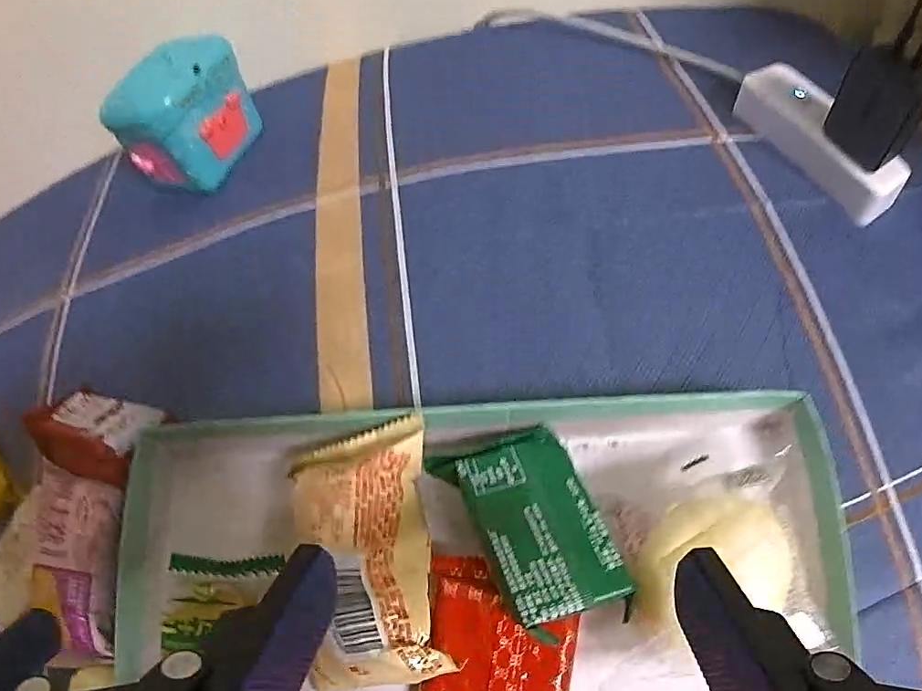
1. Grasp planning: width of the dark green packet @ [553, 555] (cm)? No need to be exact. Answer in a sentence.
To fit around the dark green packet @ [553, 555], the fingers should spread 4 cm.
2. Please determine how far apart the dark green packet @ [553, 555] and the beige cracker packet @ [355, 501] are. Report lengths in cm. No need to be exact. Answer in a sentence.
The straight-line distance between the dark green packet @ [553, 555] and the beige cracker packet @ [355, 501] is 7 cm.
